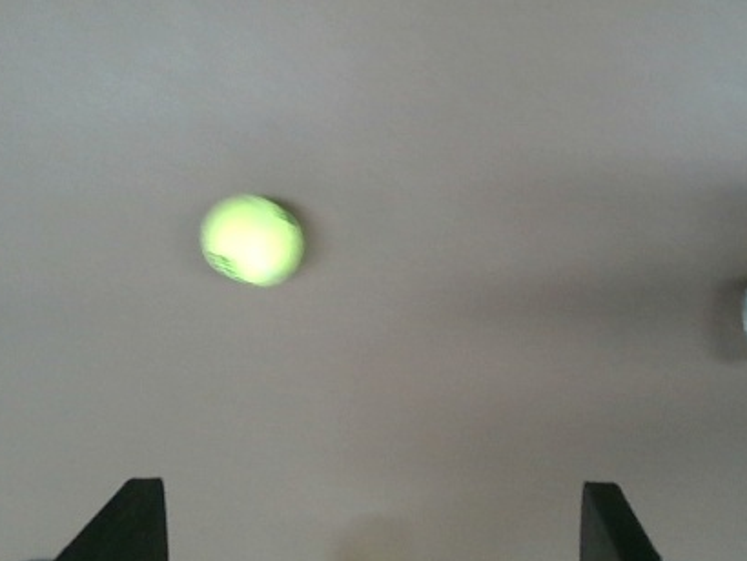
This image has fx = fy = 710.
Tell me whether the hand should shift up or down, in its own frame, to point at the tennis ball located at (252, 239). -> up
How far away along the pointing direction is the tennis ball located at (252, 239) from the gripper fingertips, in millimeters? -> 368 millimeters
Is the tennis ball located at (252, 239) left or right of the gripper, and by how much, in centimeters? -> left by 11.4 centimeters
